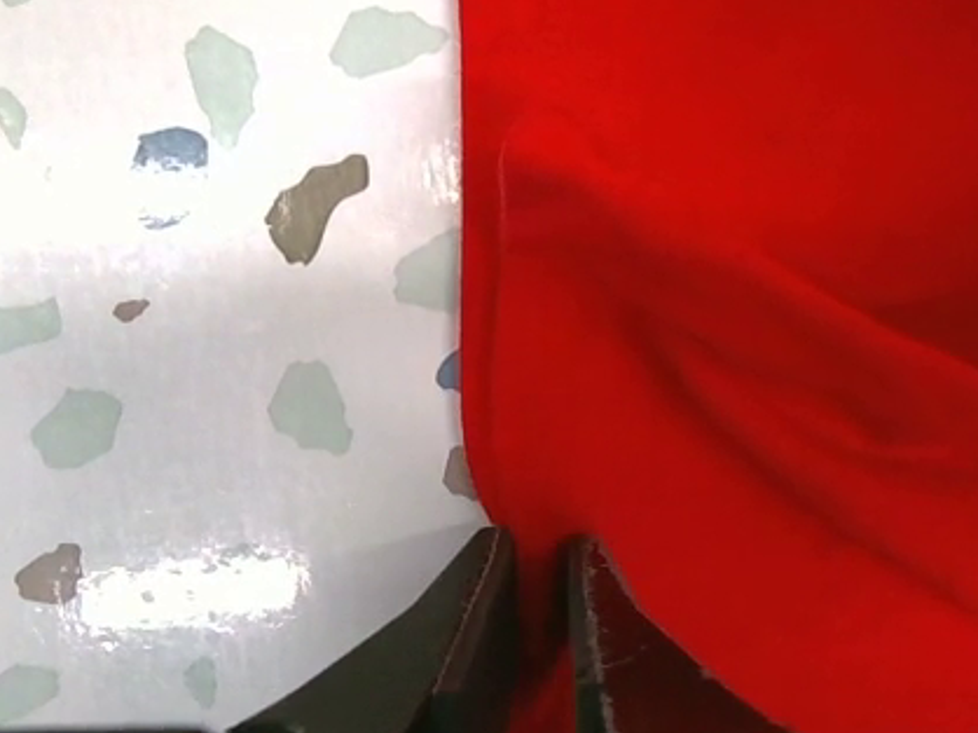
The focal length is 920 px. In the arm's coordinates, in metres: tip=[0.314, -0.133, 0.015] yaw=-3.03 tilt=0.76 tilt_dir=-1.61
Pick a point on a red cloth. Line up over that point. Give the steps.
Red cloth: at (838, 136)
Going straight down, the gripper lands at: (538, 546)
Error right in the picture: about 0.050 m
Error up in the picture: about 0.069 m
Picture right, in the arm's axes = (cos(yaw), sin(yaw)) = (cos(-3.03), sin(-3.03)) = (-0.994, -0.111)
Picture up, in the arm's axes = (-sin(yaw), cos(yaw)) = (0.111, -0.994)
Move = error right * picture right + error up * picture up = 0.050 * (-0.994, -0.111) + 0.069 * (0.111, -0.994) = (-0.042, -0.074) m
Target = tip + move = (0.314, -0.133) + (-0.042, -0.074) = (0.272, -0.207) m
Distance to move = sqrt((-0.042)^2 + (-0.074)^2) = 0.085 m
Lined up before moving (within 0.02 m)? 0.085 >= 0.02, so no
